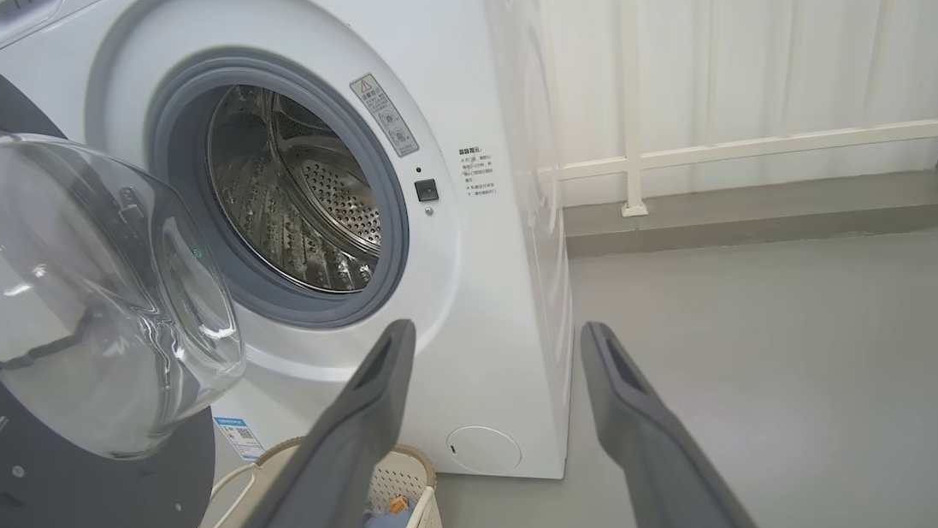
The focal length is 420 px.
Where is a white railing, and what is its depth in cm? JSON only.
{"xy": [822, 138], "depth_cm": 100.6}
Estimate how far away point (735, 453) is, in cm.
57.9
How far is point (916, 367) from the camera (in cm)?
63.5
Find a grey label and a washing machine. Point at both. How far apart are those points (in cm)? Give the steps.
Grey label: at (366, 86), depth ≈ 38.2 cm
Washing machine: at (320, 88), depth ≈ 39.1 cm
Gap across the image ≈ 4.6 cm
Depth gap = 39.1 − 38.2 = 0.9 cm
Total distance = √(gap across the image² + depth gap²) = √(4.6² + 0.9²) = 4.7 cm
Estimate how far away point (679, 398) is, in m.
0.686
